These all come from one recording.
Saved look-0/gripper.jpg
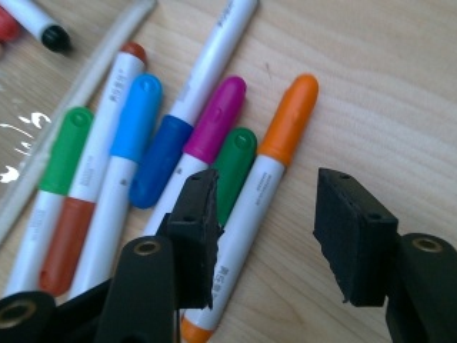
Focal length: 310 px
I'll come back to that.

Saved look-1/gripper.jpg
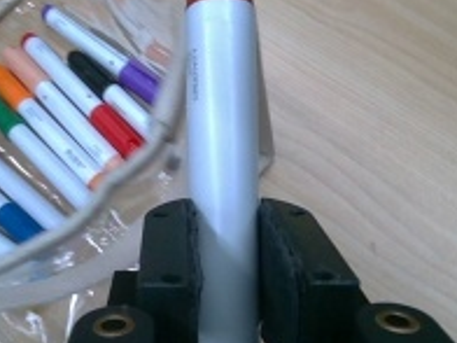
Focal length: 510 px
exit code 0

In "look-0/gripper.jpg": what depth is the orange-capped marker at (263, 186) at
142 millimeters
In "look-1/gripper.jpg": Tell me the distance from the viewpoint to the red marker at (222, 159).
96 millimeters
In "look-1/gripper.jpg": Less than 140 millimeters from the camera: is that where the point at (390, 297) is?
no
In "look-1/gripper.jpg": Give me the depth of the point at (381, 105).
347 millimeters
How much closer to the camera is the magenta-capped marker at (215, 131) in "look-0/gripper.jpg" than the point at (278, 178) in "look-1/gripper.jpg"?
177 millimeters
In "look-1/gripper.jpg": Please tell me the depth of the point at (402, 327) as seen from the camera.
70 millimeters
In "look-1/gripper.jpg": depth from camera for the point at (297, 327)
74 millimeters
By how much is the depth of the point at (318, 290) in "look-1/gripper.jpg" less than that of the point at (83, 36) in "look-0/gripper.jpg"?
117 millimeters
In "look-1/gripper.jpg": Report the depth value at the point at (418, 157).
331 millimeters
